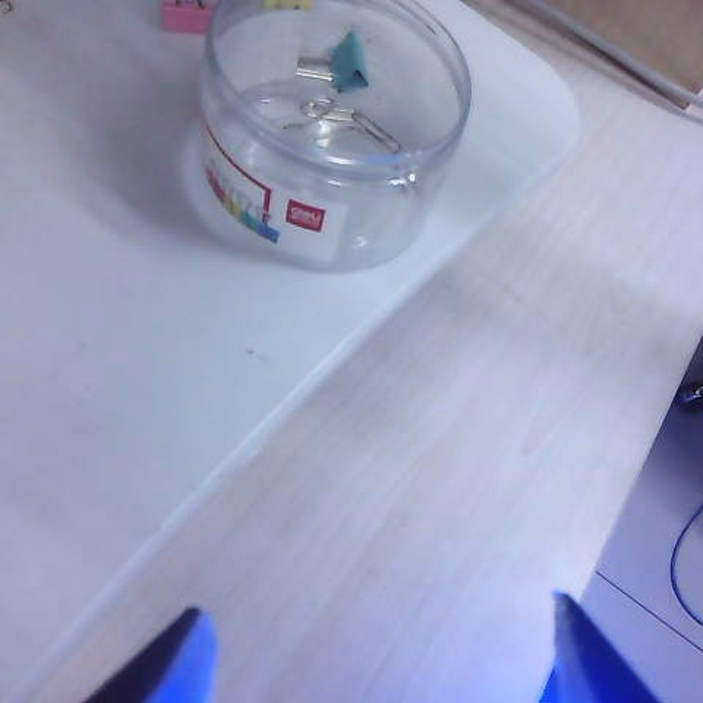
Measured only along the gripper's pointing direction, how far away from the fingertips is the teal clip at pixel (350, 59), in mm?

285 mm.

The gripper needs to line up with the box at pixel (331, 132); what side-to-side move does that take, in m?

Left by 0.05 m.

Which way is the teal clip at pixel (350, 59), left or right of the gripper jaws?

Left.

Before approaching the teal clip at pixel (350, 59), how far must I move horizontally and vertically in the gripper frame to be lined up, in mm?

Left by 39 mm, then up by 47 mm.

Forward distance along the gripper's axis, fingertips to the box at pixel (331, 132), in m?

0.26 m.

